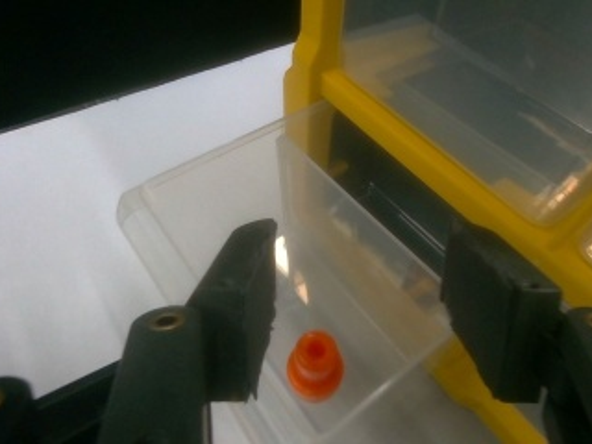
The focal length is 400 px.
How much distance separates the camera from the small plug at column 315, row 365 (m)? about 0.172 meters
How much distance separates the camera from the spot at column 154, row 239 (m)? about 0.150 meters
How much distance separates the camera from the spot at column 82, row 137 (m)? about 0.338 meters
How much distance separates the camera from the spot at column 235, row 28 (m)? about 0.396 meters
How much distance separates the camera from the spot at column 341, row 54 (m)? about 0.183 meters
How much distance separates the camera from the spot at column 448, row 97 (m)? about 0.147 meters
